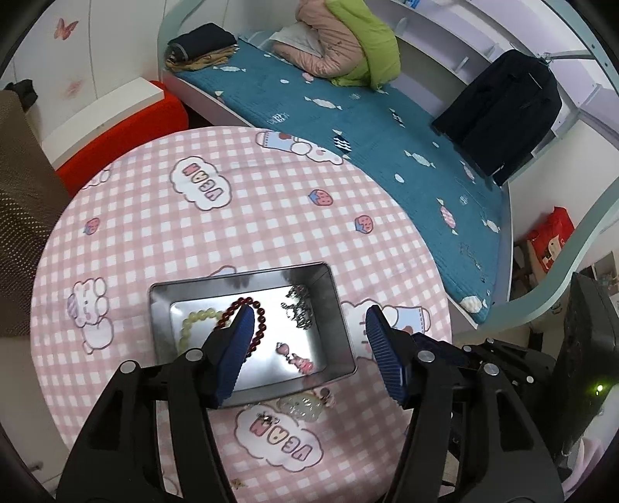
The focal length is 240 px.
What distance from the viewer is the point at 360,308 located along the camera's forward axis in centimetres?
25.8

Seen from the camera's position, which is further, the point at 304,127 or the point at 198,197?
the point at 304,127

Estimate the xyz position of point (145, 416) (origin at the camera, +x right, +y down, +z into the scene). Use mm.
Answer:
(-55, 56, 49)

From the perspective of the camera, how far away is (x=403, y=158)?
903mm

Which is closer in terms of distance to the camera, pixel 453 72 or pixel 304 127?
pixel 304 127

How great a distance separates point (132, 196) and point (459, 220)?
1.040m

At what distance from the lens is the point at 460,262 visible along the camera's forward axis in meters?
0.735

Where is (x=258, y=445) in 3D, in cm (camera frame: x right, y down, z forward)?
(-5.0, 18.8, 16.5)

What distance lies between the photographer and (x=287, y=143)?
12.94 inches

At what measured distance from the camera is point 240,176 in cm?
28.2

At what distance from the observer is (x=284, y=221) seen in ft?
0.901

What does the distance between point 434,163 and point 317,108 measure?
23.82 inches

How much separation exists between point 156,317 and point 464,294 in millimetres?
847

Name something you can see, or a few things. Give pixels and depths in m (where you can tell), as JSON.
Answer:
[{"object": "thin silver chain", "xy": [298, 307]}, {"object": "rectangular metal tin", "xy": [341, 309], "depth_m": 0.179}]

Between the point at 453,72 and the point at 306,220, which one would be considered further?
the point at 453,72

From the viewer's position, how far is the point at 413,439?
41 mm

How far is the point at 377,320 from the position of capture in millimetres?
104

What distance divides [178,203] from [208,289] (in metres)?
0.125
